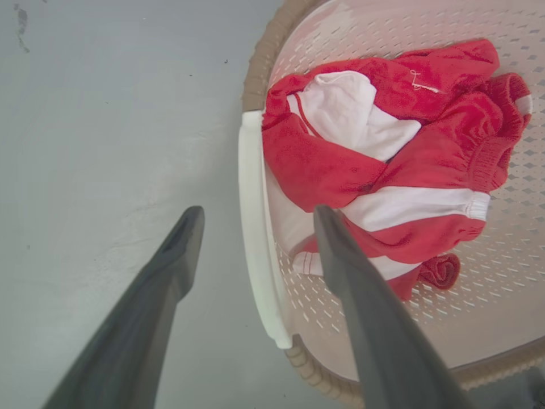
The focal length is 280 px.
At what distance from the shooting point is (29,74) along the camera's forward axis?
0.256 m

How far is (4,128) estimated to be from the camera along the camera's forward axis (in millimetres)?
260

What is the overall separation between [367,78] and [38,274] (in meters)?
0.377

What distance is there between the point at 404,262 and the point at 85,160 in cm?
31.5

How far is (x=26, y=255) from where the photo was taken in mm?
272

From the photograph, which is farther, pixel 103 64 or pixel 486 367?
pixel 103 64

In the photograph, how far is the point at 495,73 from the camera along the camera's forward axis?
0.840ft

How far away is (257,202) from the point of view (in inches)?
5.50

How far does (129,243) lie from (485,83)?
380 mm

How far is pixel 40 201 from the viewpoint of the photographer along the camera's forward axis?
0.268m

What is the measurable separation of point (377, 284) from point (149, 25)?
308 mm

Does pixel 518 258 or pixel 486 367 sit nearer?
pixel 486 367

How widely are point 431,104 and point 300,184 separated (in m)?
0.140

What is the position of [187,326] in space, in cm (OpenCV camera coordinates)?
(-9.6, 13.6, 31.0)

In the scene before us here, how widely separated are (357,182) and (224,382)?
0.908ft

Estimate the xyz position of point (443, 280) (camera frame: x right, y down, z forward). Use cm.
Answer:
(16.0, 7.1, 26.3)

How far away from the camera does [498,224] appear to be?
0.309 m

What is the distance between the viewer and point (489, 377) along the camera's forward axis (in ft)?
0.594

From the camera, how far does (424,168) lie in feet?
0.756

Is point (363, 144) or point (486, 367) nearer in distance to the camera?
point (486, 367)

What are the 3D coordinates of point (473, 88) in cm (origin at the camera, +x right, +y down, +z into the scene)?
(18.8, -10.9, 25.5)
